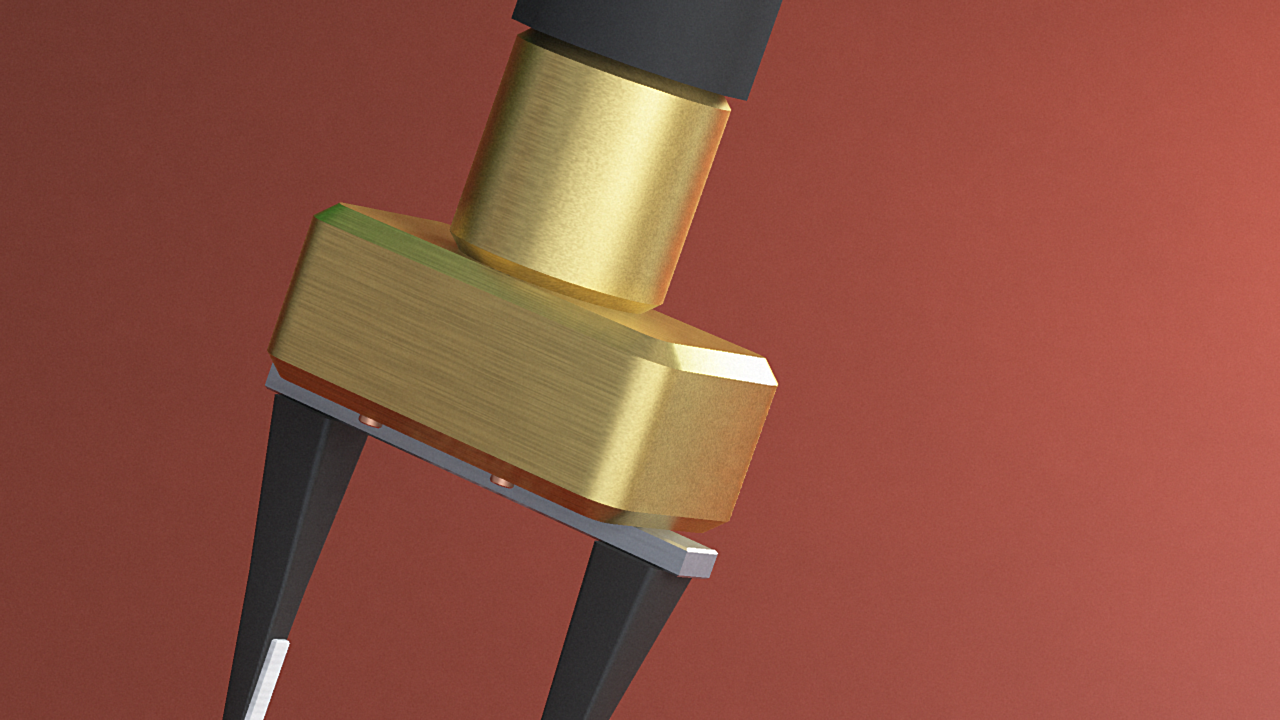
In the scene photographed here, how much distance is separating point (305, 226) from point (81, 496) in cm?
17.7

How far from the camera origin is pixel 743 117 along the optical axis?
175.7 centimetres

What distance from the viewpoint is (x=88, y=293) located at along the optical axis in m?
1.609

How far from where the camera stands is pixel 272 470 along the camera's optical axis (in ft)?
3.120

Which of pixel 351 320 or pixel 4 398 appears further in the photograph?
pixel 4 398

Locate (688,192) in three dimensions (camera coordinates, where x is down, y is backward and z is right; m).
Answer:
(-0.033, -0.914, 0.010)

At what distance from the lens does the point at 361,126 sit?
1713 millimetres

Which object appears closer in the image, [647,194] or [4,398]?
[647,194]

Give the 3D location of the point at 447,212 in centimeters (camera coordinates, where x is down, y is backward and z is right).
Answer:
(-5.3, -167.9, -7.0)

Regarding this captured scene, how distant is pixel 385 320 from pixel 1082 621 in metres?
0.673

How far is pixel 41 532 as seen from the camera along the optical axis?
1.505 meters

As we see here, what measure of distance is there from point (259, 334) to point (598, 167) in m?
0.715

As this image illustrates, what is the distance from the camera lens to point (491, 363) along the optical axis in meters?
0.902

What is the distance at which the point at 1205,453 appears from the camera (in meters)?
1.636

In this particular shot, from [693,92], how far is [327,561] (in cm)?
63.1

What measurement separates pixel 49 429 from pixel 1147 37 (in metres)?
0.521

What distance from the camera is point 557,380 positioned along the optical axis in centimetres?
89.4

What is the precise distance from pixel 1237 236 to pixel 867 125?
0.146 meters

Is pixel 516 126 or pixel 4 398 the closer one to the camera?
pixel 516 126

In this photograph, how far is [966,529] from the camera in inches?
62.27

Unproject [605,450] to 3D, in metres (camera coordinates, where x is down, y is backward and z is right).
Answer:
(0.017, -0.887, -0.007)
